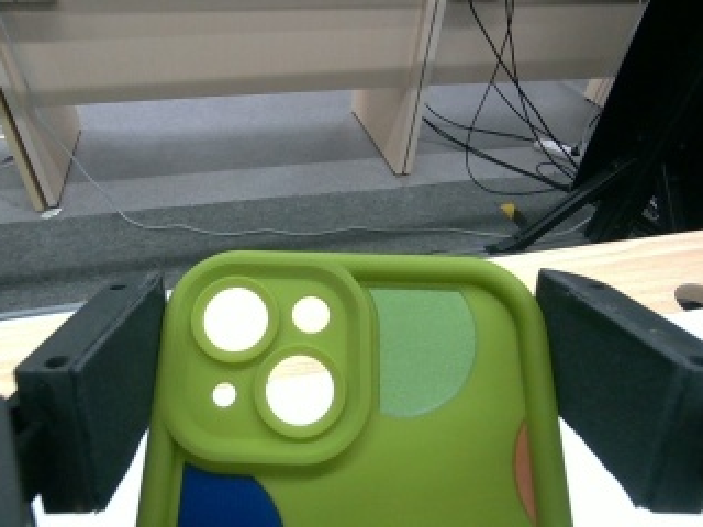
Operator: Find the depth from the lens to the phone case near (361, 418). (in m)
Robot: Approximately 0.086 metres.
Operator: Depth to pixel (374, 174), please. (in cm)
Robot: Approximately 170.1 centimetres.
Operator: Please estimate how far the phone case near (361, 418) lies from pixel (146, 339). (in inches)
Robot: Approximately 1.6 inches.
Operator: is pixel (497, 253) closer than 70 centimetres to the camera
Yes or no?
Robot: No.
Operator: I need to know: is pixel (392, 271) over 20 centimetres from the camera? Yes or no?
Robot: No.
